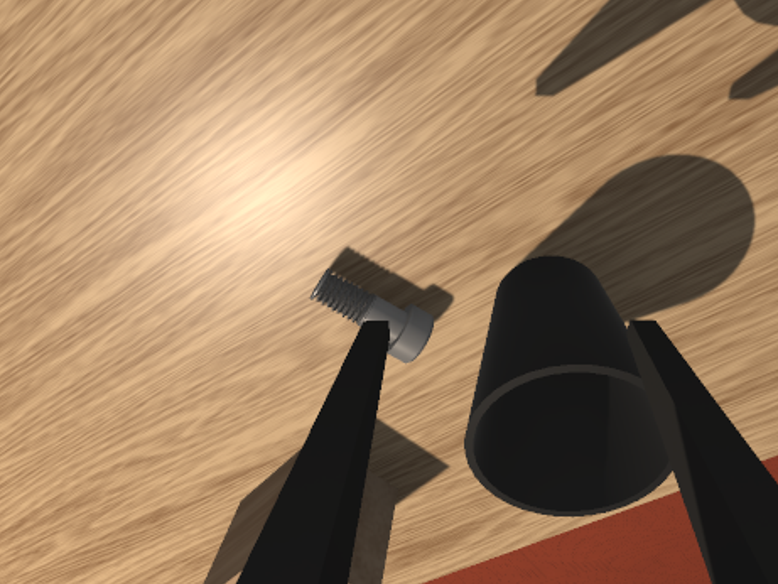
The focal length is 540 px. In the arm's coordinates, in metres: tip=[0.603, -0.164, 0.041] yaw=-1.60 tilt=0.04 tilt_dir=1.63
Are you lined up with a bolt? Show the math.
Bolt: at (365, 306)
Going straight down, the gripper lands at: (502, 191)
Error right in the image: about -0.060 m
Error up in the image: about -0.049 m
Image right, in the arm's axes = (cos(yaw), sin(yaw)) = (cos(-1.60), sin(-1.60)) = (-0.029, -1.000)
Image up, in the arm's axes = (-sin(yaw), cos(yaw)) = (1.000, -0.029)
Move = error right * image right + error up * image up = -0.060 * (-0.029, -1.000) + (-0.049) * (1.000, -0.029) = (-0.047, 0.061) m
Goal = tip + move = (0.603, -0.164) + (-0.047, 0.061) = (0.556, -0.103) m
Length of the move = sqrt((-0.047)^2 + 0.061^2) = 0.077 m
Lined up (within 0.02 m)? 0.077 >= 0.02, so no
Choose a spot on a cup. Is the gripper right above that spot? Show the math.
Cup: at (561, 417)
Going straight down, the gripper lands at: (502, 191)
Error right in the image: about 0.025 m
Error up in the image: about -0.082 m
Image right, in the arm's axes = (cos(yaw), sin(yaw)) = (cos(-1.60), sin(-1.60)) = (-0.029, -1.000)
Image up, in the arm's axes = (-sin(yaw), cos(yaw)) = (1.000, -0.029)
Move = error right * image right + error up * image up = 0.025 * (-0.029, -1.000) + (-0.082) * (1.000, -0.029) = (-0.083, -0.023) m
Goal = tip + move = (0.603, -0.164) + (-0.083, -0.023) = (0.520, -0.187) m
Length of the move = sqrt((-0.083)^2 + (-0.023)^2) = 0.086 m
Lined up (within 0.02 m)? 0.086 >= 0.02, so no
